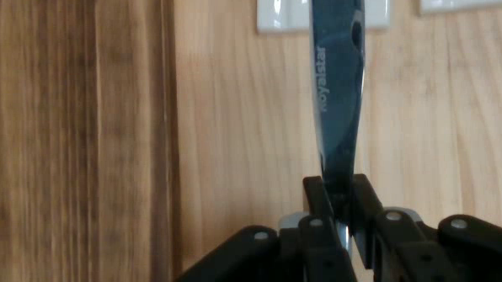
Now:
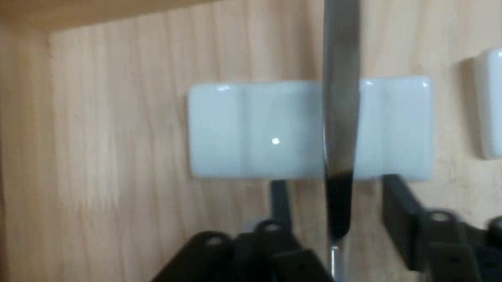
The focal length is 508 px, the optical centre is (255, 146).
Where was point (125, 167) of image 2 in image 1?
[217, 31]
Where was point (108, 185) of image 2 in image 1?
[207, 42]
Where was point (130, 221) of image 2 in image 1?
[219, 62]
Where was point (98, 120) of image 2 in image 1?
[202, 6]
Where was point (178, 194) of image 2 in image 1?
[247, 45]
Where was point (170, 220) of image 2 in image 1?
[243, 60]
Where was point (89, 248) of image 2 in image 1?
[195, 78]
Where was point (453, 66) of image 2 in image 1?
out of view
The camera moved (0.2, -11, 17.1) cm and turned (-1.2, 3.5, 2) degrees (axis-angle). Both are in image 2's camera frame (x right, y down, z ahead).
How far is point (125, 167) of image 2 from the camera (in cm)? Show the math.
Match in image 1: (217, 31)
Lens distortion: small
Corrected for the turn = (217, 31) rotated by (1.2, -3.5, -2) degrees = (181, 21)
Disparity in y = 21 − 167 = -146 px
Pixels from centre = 21 − 146 = -125 px
Depth = (focal length × move down − pixels from centre × move ahead) ÷ disparity = (508 × (-11) − (-125) × 17.1) ÷ (-146) = (-5588 − (-2137.5)) ÷ (-146) = -3450.5 ÷ (-146) = 23.6 cm
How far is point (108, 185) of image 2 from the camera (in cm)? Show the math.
Match in image 1: (207, 42)
Lens distortion: small
Corrected for the turn = (207, 42) rotated by (1.2, -3.5, -2) degrees = (171, 32)
Disparity in y = 32 − 185 = -153 px
Pixels from centre = 32 − 146 = -114 px
Depth = (focal length × move down − pixels from centre × move ahead) ÷ disparity = (508 × (-11) − (-114) × 17.1) ÷ (-153) = (-5588 − (-1949.4)) ÷ (-153) = -3638.6 ÷ (-153) = 23.8 cm
